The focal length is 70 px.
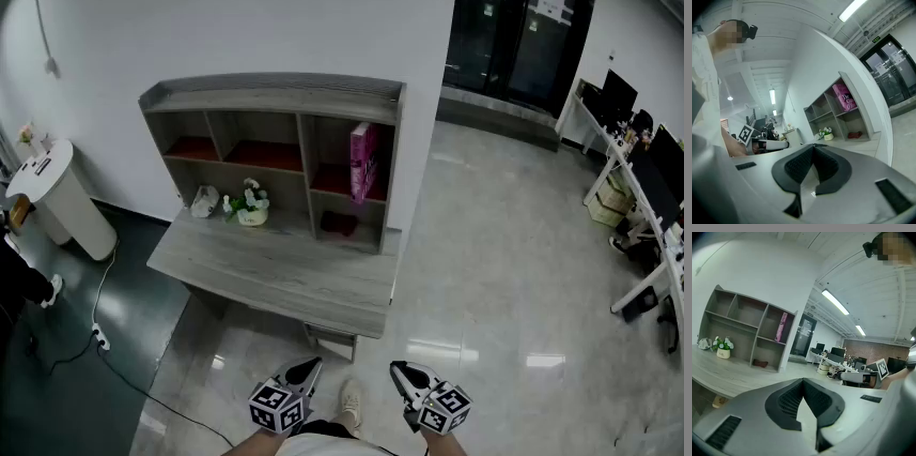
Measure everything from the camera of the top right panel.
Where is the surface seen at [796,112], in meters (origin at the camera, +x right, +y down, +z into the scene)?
(-0.252, 0.007, 2.044)

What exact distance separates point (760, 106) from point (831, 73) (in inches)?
128.04

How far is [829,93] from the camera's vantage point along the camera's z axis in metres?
0.688

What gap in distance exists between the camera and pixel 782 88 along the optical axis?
8.516ft

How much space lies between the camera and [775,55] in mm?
1275

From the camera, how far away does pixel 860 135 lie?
0.485 metres

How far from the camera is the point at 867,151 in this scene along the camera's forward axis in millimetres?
265

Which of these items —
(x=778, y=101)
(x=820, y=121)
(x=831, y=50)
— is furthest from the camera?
(x=778, y=101)

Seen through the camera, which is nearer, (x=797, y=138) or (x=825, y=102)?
(x=825, y=102)

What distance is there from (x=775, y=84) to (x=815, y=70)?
1908 millimetres

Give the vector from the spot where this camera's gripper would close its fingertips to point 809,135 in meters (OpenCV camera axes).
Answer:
(0.113, 0.544, 1.540)

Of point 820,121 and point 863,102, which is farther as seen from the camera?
point 820,121

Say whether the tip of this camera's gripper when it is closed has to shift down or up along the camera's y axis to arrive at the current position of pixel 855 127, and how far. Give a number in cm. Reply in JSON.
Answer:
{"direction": "down", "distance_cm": 12.5}

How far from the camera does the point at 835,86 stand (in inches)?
19.33

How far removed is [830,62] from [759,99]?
2.771 metres

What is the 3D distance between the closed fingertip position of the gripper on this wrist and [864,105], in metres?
0.616

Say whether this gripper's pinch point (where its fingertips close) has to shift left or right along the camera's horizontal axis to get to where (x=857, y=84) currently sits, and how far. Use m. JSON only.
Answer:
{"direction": "right", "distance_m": 0.456}

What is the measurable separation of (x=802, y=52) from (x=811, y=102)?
0.999m

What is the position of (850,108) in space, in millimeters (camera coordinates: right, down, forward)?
(372, -25, 453)

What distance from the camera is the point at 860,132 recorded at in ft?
1.629

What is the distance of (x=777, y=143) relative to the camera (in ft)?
0.742

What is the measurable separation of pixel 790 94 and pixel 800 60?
1.125 m

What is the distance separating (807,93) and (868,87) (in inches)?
38.62

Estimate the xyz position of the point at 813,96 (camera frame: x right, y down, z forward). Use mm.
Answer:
(162, -253, 1071)

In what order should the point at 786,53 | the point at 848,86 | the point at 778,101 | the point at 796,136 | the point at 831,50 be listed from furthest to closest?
the point at 778,101
the point at 796,136
the point at 786,53
the point at 831,50
the point at 848,86

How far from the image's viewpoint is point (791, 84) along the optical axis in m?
1.857
